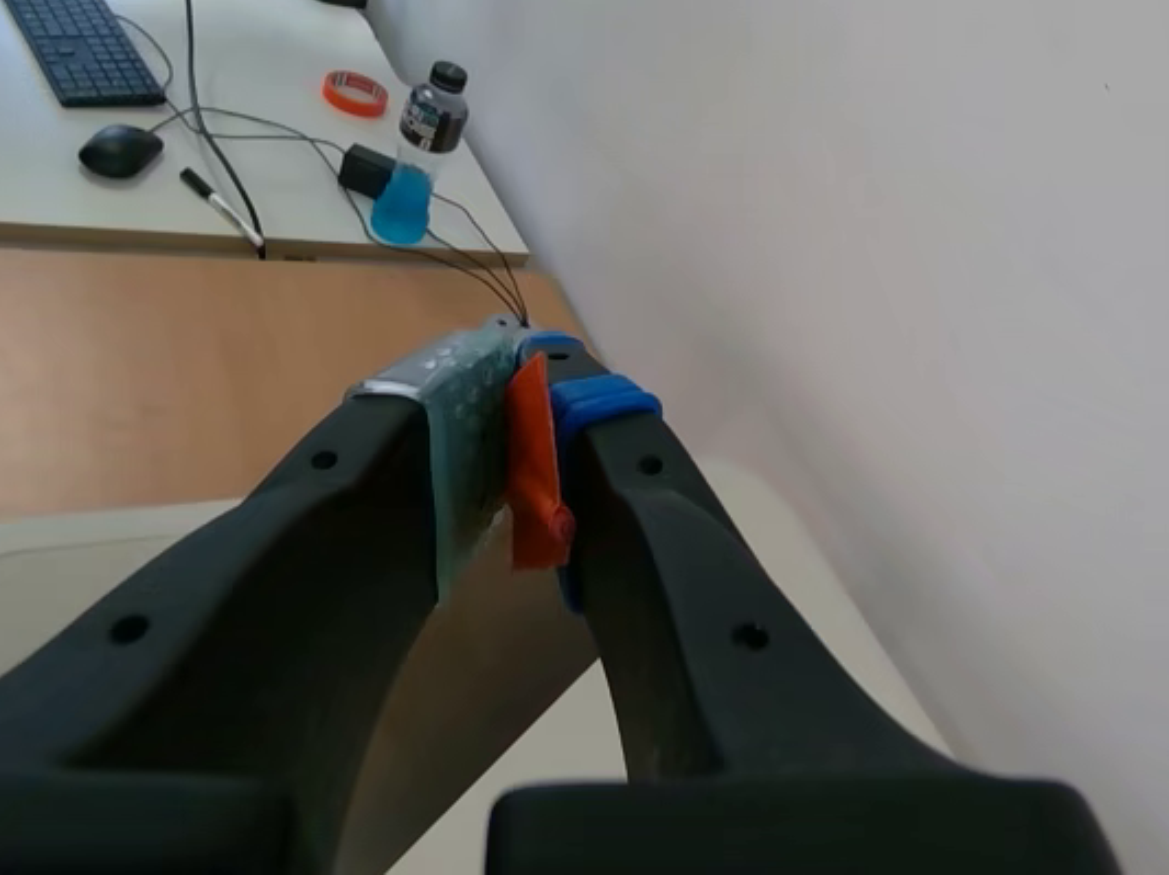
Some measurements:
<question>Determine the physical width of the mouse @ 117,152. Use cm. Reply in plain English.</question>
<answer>The width of the mouse @ 117,152 is 7.0 cm.</answer>
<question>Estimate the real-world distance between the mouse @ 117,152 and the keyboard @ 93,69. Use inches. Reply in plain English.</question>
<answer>Between the mouse @ 117,152 and the keyboard @ 93,69, the distance is 7.2 in.</answer>
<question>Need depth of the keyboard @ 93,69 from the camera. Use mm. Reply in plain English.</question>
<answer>Relative to the camera, the keyboard @ 93,69 sits at a depth of 1001 mm.</answer>
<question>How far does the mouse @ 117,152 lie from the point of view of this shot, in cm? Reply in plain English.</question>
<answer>The depth of the mouse @ 117,152 is 89.7 cm.</answer>
